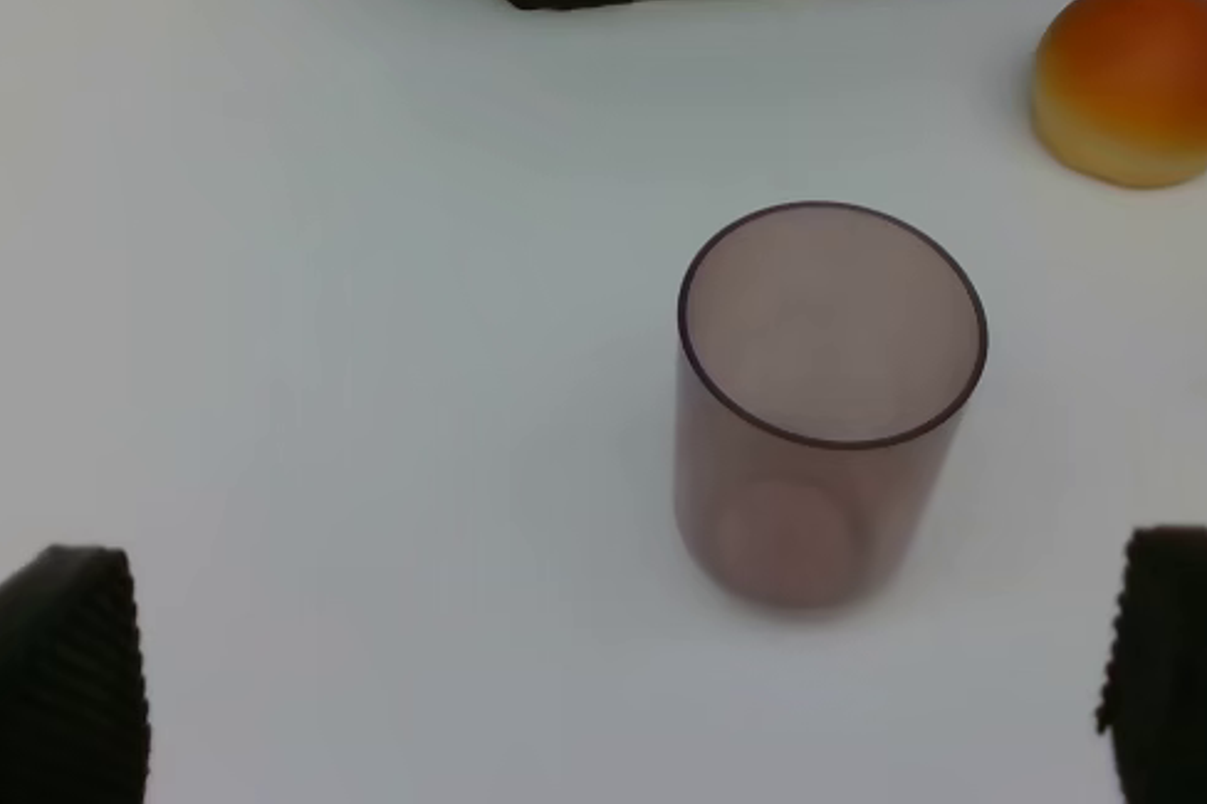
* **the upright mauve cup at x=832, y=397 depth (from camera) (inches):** 15.5
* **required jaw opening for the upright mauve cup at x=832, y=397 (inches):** 2.5
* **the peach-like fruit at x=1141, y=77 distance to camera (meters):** 0.457
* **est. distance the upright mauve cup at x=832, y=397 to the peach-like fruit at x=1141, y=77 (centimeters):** 15.0
